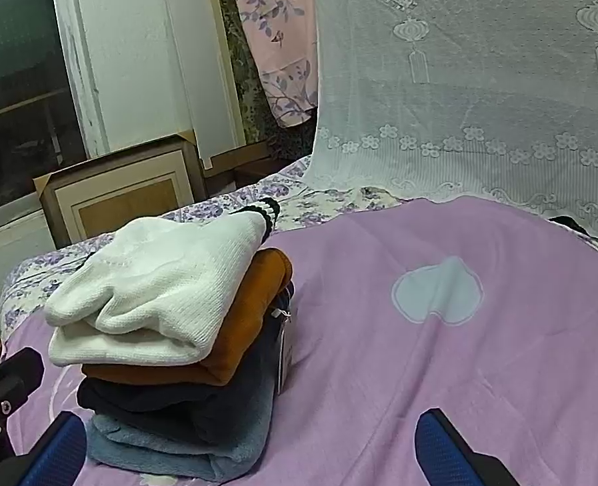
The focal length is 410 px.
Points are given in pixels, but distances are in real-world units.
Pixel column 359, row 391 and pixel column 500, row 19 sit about 77 cm from each other.
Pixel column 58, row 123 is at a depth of 141 cm.
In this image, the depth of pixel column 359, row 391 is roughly 43 cm.
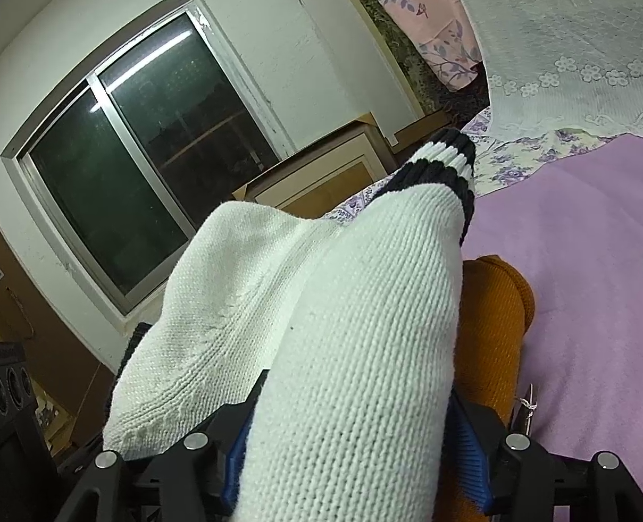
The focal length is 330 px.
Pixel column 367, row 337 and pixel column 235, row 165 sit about 147 cm from each other.
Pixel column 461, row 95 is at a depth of 113 cm.
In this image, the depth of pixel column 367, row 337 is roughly 8 cm.
